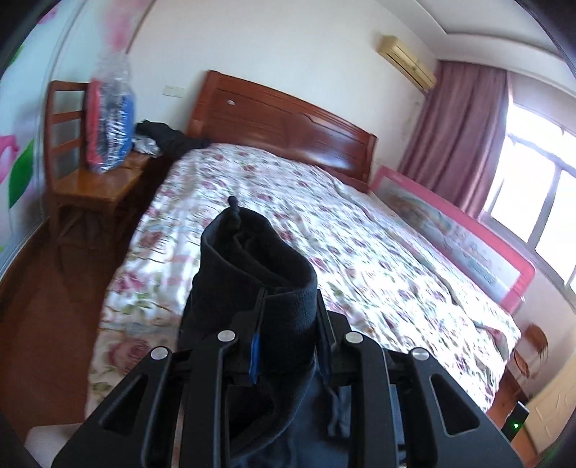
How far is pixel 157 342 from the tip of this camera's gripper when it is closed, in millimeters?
223

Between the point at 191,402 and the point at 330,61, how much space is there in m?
2.311

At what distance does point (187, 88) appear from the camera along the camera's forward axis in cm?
131.1

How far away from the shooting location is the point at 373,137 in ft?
6.818

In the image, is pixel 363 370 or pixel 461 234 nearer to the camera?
pixel 363 370

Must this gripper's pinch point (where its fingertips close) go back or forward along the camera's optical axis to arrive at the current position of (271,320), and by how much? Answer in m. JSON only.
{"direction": "back", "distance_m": 0.042}

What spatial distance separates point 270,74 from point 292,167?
93.4 centimetres

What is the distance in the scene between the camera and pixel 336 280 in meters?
0.530

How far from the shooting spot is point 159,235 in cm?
43.0

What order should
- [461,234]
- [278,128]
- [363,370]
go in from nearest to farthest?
[363,370]
[461,234]
[278,128]

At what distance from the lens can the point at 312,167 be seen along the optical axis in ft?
5.479

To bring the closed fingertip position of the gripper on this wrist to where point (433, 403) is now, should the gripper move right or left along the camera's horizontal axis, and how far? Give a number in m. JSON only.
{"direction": "right", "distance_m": 0.042}

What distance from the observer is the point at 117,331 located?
22.1cm

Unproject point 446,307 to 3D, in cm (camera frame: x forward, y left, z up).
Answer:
(60.0, -55.3, -22.7)

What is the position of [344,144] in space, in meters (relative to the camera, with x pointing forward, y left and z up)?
(1.989, -0.557, 0.959)

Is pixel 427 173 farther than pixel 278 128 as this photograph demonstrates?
Yes

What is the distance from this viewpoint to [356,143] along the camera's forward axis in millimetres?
2042

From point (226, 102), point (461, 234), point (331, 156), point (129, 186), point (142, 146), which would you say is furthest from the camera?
point (331, 156)

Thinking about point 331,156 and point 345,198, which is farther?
point 331,156

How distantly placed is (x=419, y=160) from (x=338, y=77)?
1.356 meters

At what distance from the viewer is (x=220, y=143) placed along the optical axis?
1536 millimetres

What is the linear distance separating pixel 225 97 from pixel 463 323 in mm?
1978

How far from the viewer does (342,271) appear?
58.1 centimetres

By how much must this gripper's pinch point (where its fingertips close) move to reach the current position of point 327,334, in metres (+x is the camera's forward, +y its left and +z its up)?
(-0.050, -0.016, -0.001)

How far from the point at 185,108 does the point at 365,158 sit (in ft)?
5.961

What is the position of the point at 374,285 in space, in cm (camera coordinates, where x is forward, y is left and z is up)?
(57.5, -24.1, -12.0)

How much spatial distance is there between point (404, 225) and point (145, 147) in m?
1.882
